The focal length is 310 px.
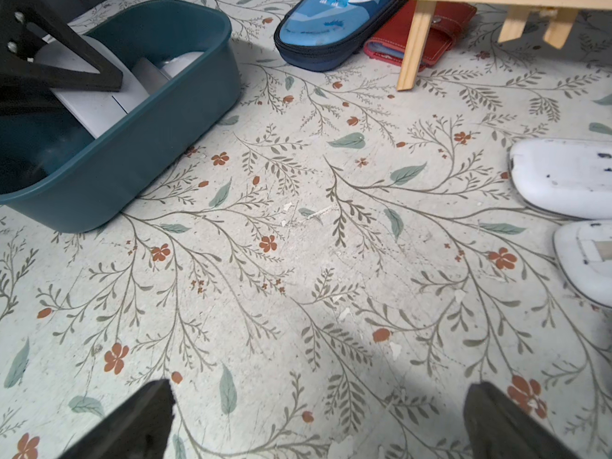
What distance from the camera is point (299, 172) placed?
0.890ft

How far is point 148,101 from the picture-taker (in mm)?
249

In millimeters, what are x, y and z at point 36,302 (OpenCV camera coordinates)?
(-209, 53, 253)

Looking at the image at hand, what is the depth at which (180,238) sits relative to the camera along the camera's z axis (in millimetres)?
259

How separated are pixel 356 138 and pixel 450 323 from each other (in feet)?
0.55

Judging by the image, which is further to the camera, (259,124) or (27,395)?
(259,124)

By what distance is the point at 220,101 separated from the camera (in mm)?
309

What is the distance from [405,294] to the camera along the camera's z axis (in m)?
0.20

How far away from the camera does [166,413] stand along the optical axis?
9.7 cm

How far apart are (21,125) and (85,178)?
0.14 meters

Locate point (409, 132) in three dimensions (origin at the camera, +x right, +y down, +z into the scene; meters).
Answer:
(0.093, -0.081, 0.271)

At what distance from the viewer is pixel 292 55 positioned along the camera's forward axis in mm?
331

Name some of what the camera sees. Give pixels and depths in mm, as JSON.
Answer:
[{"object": "pencil case", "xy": [346, 8], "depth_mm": 329}]

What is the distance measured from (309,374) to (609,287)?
0.562 ft

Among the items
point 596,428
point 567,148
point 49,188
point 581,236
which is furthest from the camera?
point 49,188

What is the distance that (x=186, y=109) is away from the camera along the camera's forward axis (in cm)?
28.3

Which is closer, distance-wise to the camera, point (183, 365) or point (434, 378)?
point (434, 378)

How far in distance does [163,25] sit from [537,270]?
0.41 m
